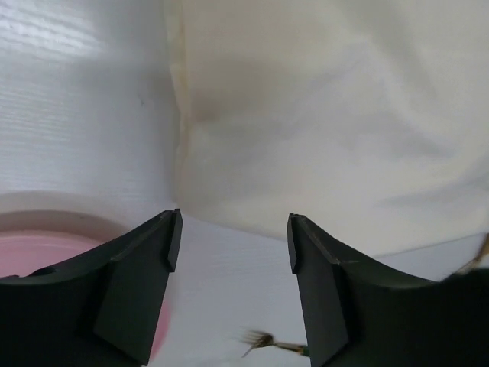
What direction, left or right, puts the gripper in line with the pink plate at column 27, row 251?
Left, judging by the image.

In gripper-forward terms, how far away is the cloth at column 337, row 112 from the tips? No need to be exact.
About 12 cm along the axis.

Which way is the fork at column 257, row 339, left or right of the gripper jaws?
right

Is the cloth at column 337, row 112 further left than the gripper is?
no

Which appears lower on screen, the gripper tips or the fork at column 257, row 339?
In the image, the fork at column 257, row 339 appears lower than the gripper tips.

